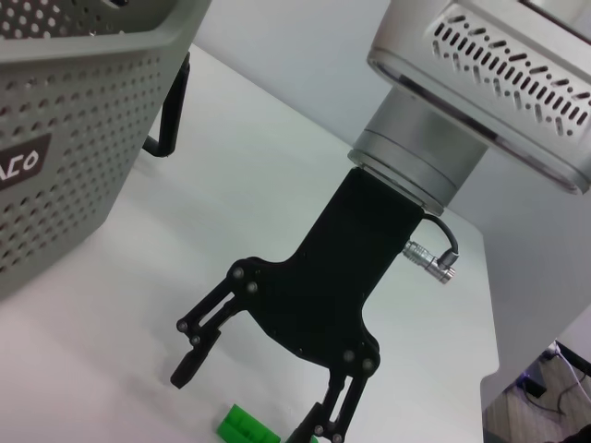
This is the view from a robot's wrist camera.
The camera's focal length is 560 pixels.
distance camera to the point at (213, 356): 34 cm
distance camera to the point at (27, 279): 31 cm
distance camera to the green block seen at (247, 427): 29 cm
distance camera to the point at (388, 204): 26 cm
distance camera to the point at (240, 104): 77 cm
